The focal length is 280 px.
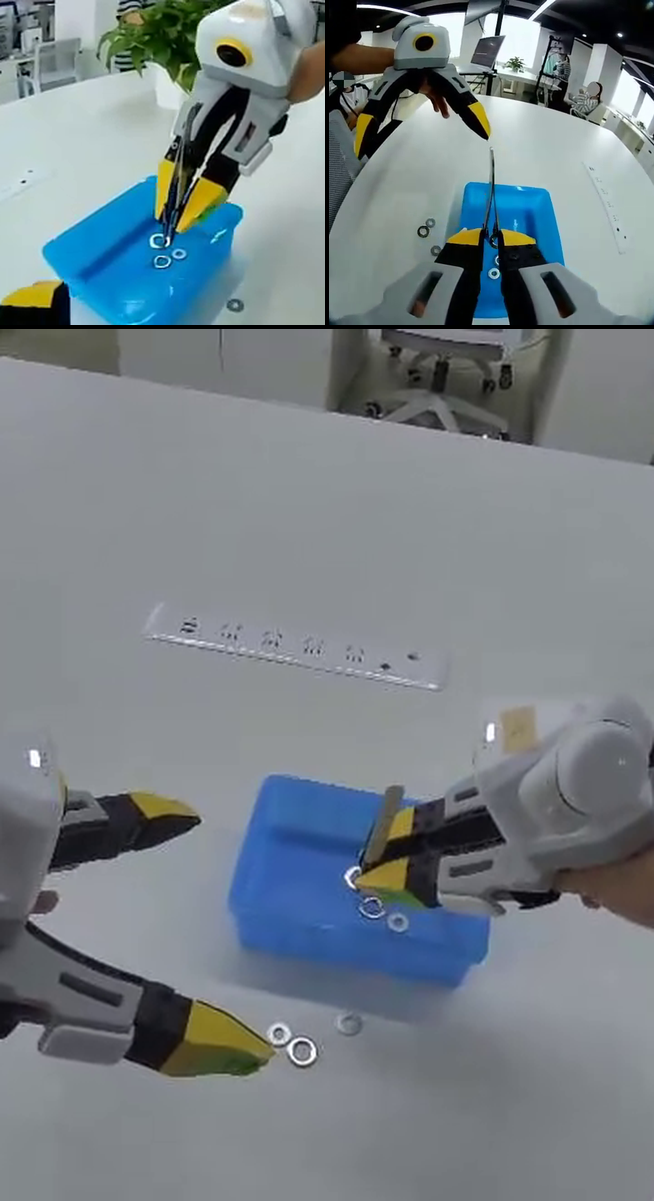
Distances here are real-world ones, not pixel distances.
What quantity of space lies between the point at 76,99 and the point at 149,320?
31.87 inches

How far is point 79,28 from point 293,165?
10.707ft

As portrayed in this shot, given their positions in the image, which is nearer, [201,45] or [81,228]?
[201,45]

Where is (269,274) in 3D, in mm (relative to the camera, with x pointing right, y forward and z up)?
(106, 252, -117)

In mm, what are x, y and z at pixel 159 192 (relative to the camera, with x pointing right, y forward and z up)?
(-2, 218, -24)

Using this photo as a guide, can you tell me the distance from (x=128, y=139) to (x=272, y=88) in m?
0.41

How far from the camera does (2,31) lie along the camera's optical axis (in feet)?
8.43

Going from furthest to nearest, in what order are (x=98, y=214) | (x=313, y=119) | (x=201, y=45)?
1. (x=313, y=119)
2. (x=98, y=214)
3. (x=201, y=45)

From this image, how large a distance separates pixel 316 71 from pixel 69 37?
355.1 cm

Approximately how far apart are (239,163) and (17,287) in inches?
10.03

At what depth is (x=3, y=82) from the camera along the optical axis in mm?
2162

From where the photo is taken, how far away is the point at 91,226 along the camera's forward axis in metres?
0.27

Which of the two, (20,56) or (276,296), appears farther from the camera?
(20,56)

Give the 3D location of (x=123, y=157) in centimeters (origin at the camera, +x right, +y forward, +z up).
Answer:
(-7.1, 49.7, 0.9)

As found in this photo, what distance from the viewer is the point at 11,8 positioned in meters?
4.15

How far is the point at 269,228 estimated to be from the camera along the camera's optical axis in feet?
1.03

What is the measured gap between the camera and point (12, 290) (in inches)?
9.34

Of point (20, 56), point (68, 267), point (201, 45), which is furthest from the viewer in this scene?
point (20, 56)

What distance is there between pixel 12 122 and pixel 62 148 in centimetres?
28.8

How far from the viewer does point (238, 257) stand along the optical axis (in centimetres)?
27.8

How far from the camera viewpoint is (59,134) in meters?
0.59

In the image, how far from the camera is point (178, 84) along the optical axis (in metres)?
0.67
